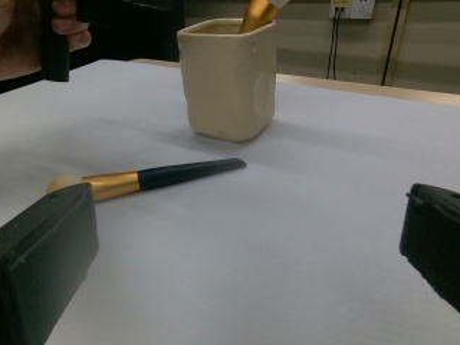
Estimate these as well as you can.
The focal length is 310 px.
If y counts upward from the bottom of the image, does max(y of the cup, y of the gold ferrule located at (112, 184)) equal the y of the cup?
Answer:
Yes
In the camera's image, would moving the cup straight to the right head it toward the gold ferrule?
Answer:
No
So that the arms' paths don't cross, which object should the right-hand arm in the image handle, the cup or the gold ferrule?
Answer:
The cup
